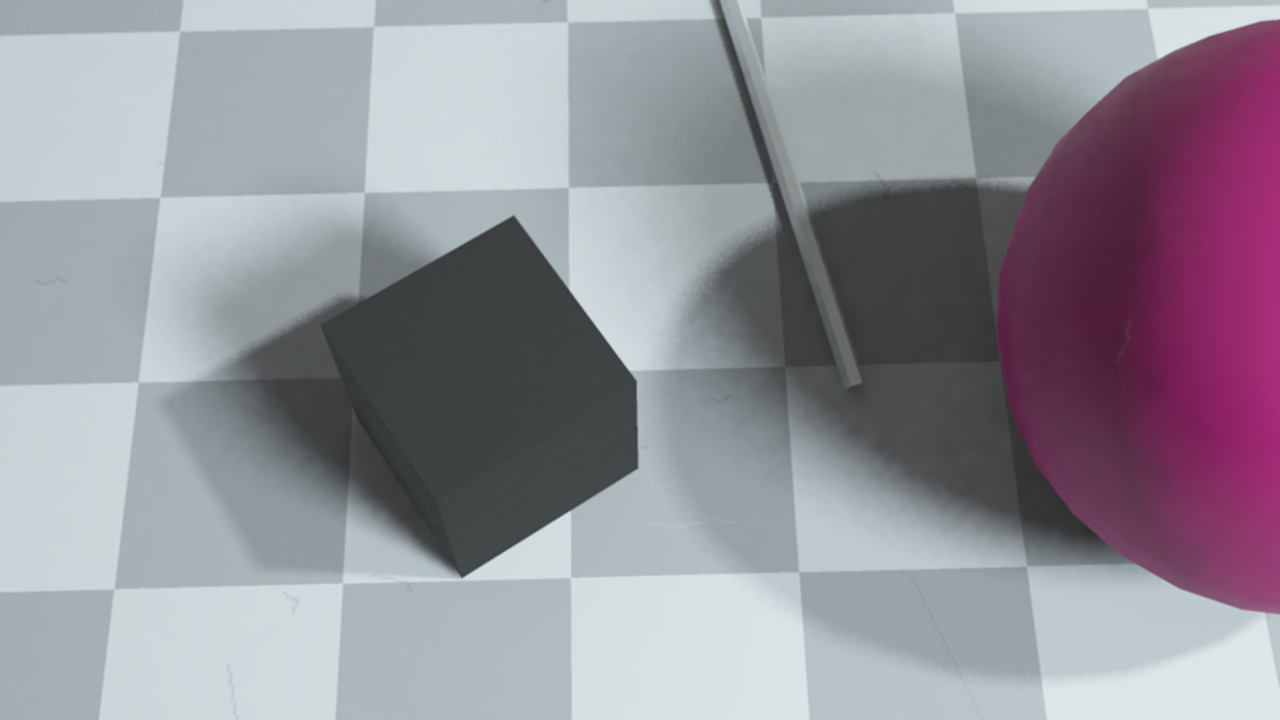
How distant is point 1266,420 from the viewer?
179 mm

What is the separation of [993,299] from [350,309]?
0.097 m

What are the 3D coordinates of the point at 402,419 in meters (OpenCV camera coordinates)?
(-0.030, 0.008, 0.213)

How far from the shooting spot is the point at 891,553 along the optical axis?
0.236 meters

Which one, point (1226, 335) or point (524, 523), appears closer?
point (1226, 335)

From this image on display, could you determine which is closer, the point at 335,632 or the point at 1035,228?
the point at 1035,228

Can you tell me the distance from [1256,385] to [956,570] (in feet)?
0.216

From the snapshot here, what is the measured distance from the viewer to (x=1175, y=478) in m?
0.187

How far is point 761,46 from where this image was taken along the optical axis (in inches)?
10.77

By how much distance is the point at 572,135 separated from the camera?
0.874 ft

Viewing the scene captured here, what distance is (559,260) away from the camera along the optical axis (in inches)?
10.10

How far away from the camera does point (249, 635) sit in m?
0.231

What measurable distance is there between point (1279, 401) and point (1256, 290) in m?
0.012

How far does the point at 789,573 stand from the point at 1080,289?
0.210 feet

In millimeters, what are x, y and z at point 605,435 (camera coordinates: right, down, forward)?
(-5, 10, 223)

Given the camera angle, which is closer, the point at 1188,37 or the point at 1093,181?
the point at 1093,181

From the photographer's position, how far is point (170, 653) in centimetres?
23.0

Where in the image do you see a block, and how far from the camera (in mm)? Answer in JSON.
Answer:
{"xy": [488, 393], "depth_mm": 214}
